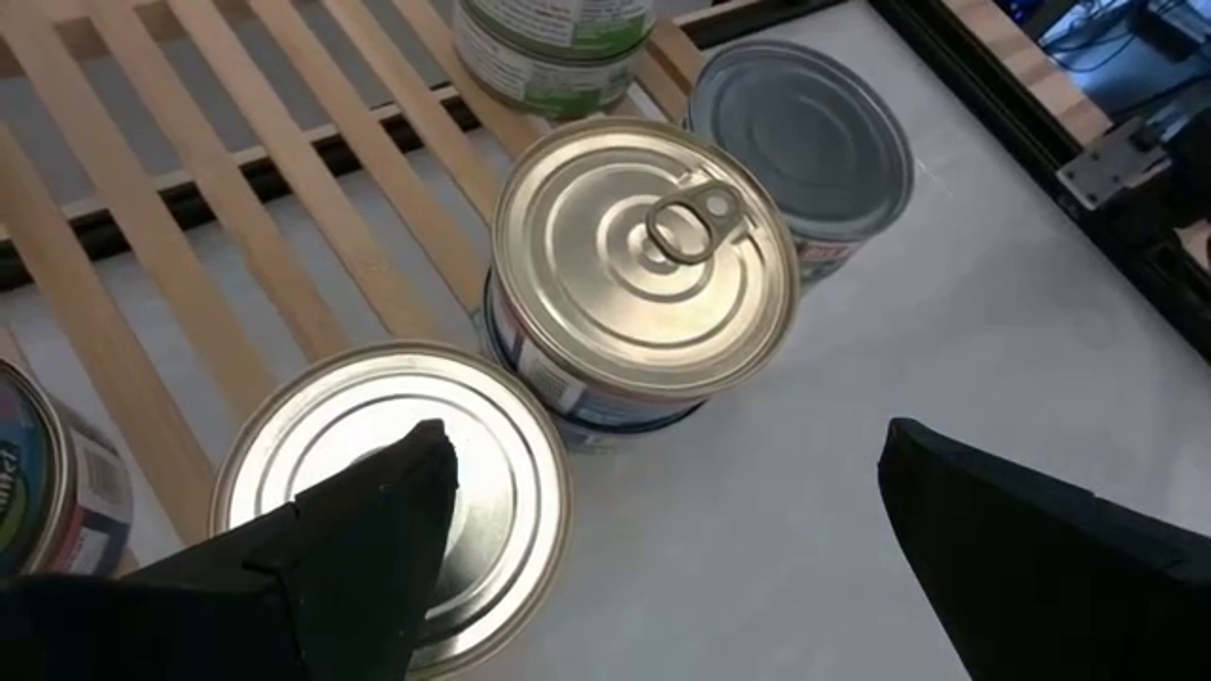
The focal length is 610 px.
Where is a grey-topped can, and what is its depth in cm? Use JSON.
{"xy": [784, 106], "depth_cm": 22.1}
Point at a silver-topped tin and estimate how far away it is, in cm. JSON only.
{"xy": [368, 394], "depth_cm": 16.1}
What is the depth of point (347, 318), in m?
0.22
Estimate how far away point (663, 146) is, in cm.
18.3
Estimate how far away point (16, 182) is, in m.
0.20
